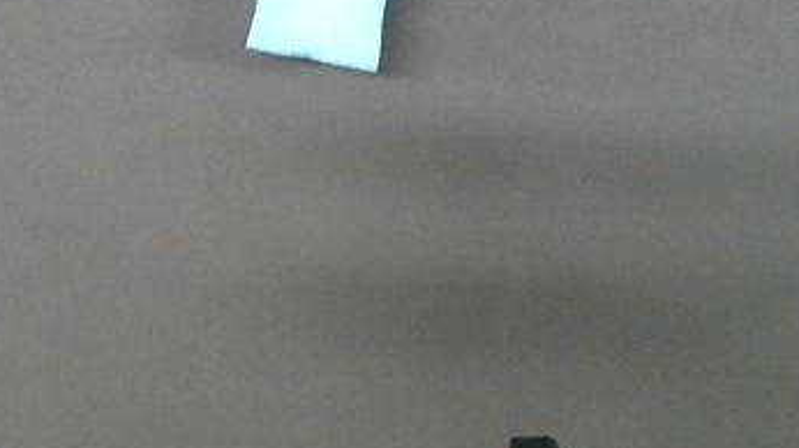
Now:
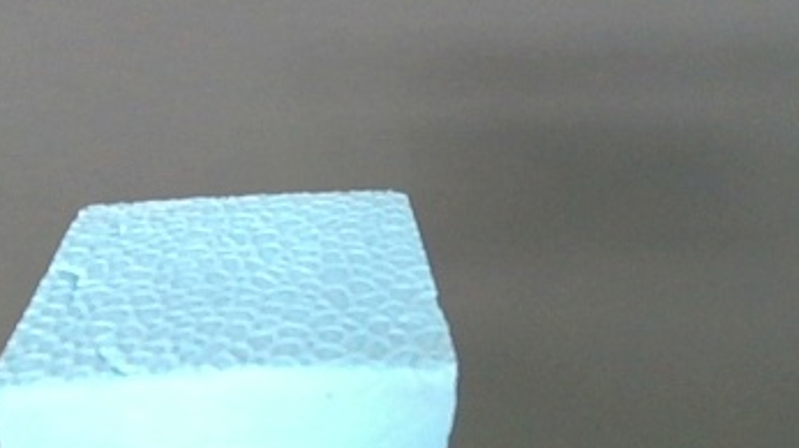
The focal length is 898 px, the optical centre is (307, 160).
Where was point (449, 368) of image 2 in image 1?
moved
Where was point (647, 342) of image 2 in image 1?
out of view
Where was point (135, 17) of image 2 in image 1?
[237, 85]
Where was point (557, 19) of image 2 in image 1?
[701, 128]
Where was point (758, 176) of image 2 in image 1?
out of view
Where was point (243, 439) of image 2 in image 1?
out of view
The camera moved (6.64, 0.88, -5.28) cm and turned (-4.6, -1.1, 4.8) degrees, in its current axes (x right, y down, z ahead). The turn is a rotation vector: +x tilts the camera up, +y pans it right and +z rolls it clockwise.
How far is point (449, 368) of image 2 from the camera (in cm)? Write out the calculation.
In image 1: it moved, so can't triangulate
Estimated depth ≈ 10.8 cm
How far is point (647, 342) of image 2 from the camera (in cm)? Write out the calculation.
In image 1: out of view, so can't triangulate
Estimated depth ≈ 57.2 cm
